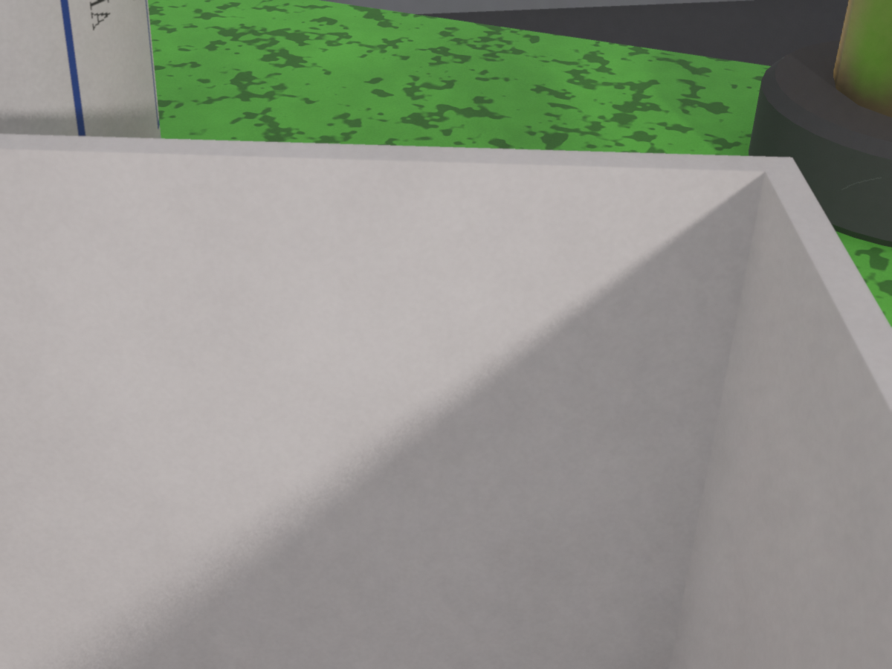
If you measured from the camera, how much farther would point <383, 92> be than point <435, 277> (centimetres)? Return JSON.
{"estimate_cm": 32.8}
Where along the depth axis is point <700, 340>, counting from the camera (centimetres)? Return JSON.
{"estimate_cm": 17.4}
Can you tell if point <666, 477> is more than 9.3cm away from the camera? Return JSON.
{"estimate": true}
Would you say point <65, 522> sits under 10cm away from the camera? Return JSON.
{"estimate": false}
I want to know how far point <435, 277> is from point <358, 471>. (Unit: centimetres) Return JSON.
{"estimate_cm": 3.6}
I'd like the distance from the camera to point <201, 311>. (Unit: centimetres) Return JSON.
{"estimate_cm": 17.0}
